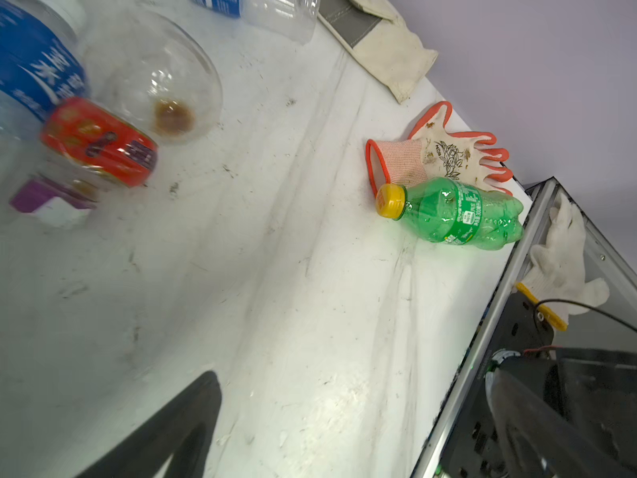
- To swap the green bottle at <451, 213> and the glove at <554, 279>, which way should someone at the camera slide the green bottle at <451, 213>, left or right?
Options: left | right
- right
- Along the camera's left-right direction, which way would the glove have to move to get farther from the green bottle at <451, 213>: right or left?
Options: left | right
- right
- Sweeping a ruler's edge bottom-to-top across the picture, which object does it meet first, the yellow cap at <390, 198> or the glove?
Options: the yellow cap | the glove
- the glove
